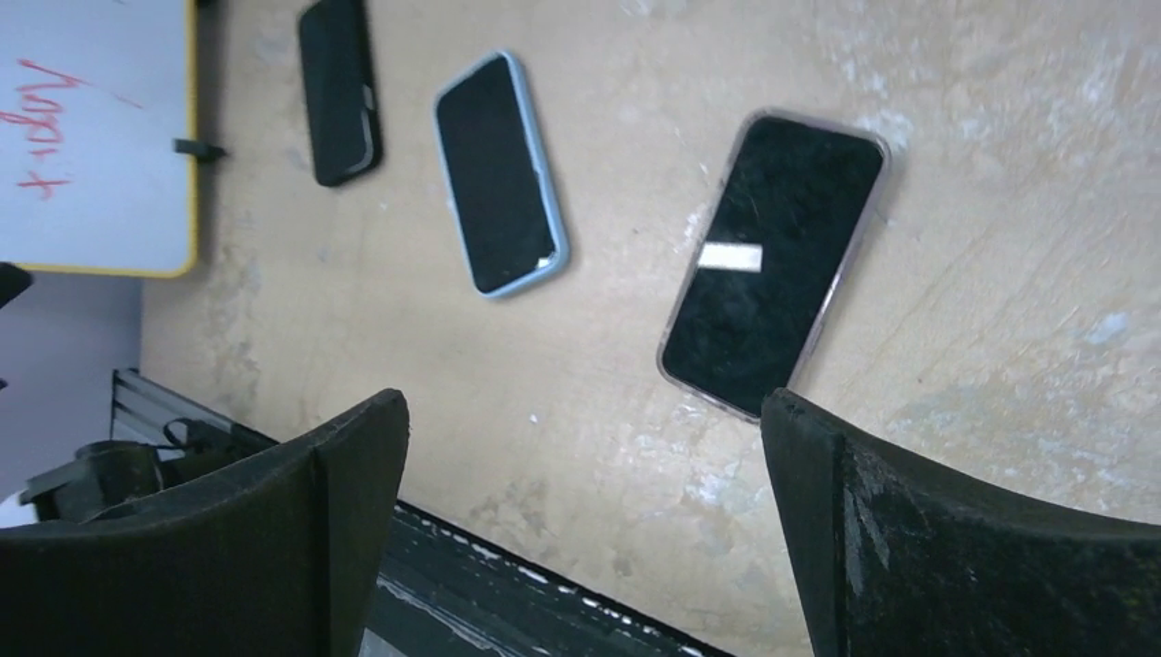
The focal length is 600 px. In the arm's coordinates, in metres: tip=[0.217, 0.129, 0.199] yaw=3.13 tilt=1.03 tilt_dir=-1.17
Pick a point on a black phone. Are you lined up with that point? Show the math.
Black phone: at (344, 136)
Going straight down, the gripper lands at: (781, 370)
Offset right in the image ≈ -0.334 m
Offset up in the image ≈ 0.175 m
Image right, in the arm's axes = (cos(yaw), sin(yaw)) = (cos(3.13), sin(3.13)) = (-1.000, 0.012)
Image up, in the arm's axes = (-sin(yaw), cos(yaw)) = (-0.012, -1.000)
Move = offset right × image right + offset up × image up = -0.334 × (-1.000, 0.012) + 0.175 × (-0.012, -1.000) = (0.332, -0.179) m
Target = tip + move = (0.217, 0.129) + (0.332, -0.179) = (0.549, -0.050) m
Distance to move = √(0.332² + (-0.179)²) = 0.377 m
Lined up (within 0.02 m)? 0.377 ≥ 0.02, so no
